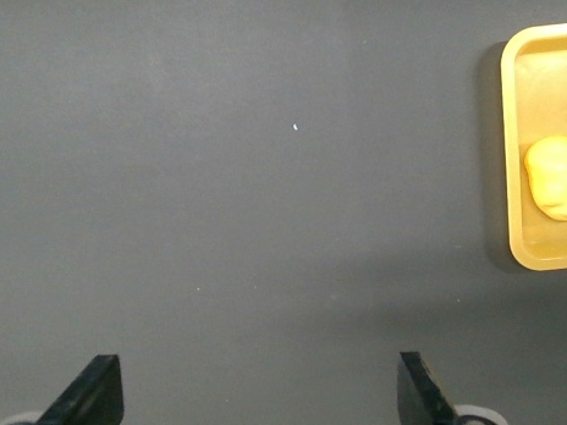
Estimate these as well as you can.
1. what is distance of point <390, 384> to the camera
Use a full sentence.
Along the camera's viewing axis, point <390, 384> is 569 mm out.
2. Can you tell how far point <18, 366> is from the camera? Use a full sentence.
In camera coordinates, point <18, 366> has a depth of 577 mm.
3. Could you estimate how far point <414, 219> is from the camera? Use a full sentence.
The distance between the lens and point <414, 219> is 540 mm.
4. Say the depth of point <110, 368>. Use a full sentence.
The z-distance from the camera to point <110, 368> is 143 mm.
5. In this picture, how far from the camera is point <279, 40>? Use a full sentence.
The camera is separated from point <279, 40> by 515 mm.
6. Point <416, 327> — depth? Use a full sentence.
Judging by eye, point <416, 327> is 558 mm from the camera.
